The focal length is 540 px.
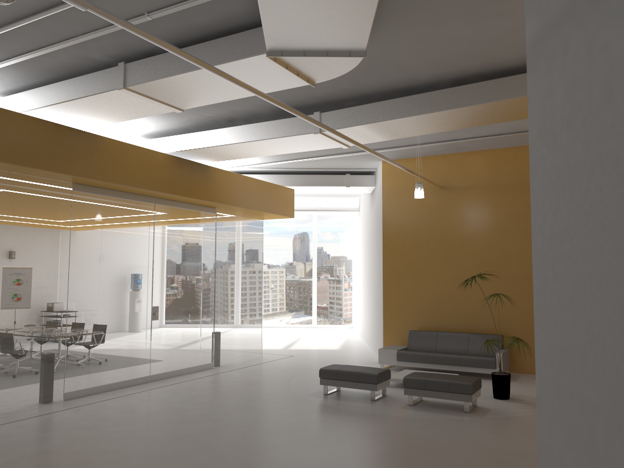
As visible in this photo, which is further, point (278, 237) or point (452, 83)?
point (278, 237)

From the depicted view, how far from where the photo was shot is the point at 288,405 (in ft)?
25.7

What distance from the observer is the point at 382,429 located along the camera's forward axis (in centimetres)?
661

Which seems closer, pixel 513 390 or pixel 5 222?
pixel 5 222

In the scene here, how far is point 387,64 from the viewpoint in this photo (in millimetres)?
6760

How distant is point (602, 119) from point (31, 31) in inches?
224

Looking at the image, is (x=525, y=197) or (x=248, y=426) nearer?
(x=248, y=426)

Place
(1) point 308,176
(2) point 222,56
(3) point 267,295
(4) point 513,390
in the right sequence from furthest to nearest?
(3) point 267,295, (1) point 308,176, (4) point 513,390, (2) point 222,56

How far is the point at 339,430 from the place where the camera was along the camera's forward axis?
6.55m

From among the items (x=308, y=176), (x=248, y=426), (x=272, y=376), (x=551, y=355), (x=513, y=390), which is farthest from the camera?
(x=308, y=176)

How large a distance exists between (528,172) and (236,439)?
7749mm

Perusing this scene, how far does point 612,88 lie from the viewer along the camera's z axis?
300cm

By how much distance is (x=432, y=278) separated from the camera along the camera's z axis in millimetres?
11521

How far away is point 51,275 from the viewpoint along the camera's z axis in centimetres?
795

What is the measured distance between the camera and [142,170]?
29.2ft

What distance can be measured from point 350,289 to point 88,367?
497 inches

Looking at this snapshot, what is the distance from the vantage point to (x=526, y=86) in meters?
6.67

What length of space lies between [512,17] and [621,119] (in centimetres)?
310

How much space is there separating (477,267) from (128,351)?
691 centimetres

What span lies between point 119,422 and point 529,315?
25.1 feet

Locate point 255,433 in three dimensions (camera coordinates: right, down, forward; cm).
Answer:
(-68, 236, 640)

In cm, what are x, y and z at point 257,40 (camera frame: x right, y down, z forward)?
(-56, -198, 554)

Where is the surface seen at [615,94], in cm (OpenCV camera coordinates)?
(166, -76, 297)
